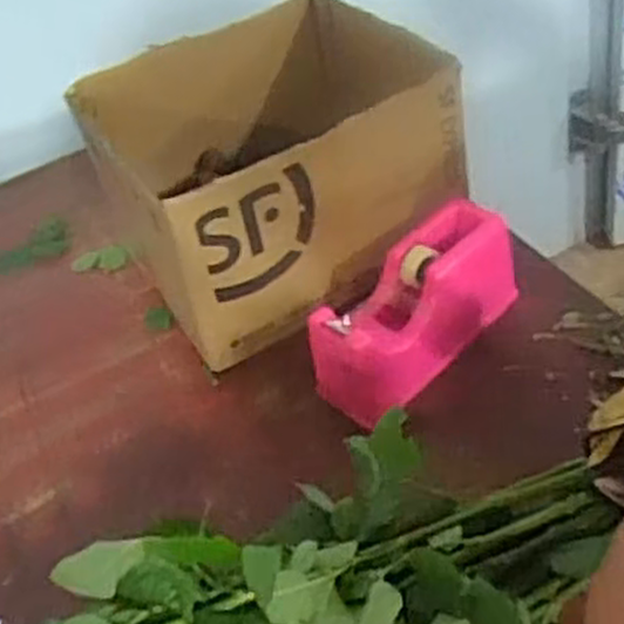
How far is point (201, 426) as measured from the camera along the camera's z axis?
794 millimetres

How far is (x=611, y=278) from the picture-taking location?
70.38 inches

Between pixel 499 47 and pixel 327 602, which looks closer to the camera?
pixel 327 602

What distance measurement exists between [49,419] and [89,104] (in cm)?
30.0

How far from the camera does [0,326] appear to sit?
35.43 inches

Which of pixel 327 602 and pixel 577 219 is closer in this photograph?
pixel 327 602

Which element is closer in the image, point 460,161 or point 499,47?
point 460,161

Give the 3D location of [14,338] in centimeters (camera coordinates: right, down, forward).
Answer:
(-29.3, 2.4, 88.7)

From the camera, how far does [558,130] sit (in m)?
1.714

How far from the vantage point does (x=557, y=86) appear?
1.649 metres

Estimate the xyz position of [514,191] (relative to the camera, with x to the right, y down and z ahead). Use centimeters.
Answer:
(40.1, -24.3, 178.8)

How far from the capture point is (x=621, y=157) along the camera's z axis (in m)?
1.633

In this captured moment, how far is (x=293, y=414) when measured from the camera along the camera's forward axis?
79.0cm

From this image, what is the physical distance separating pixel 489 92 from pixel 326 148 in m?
0.958

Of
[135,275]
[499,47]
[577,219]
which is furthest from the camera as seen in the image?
[577,219]

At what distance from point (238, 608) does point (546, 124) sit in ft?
4.451

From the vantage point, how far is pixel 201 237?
71.9 centimetres

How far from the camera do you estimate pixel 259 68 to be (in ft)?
3.067

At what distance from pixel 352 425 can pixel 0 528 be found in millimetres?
293

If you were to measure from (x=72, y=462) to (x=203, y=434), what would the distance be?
0.366 ft

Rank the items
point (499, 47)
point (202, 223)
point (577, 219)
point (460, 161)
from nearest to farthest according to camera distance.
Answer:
point (202, 223)
point (460, 161)
point (499, 47)
point (577, 219)

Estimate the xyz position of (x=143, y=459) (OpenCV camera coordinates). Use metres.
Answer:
(-0.142, 0.119, 0.776)

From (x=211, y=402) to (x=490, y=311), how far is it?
0.848ft
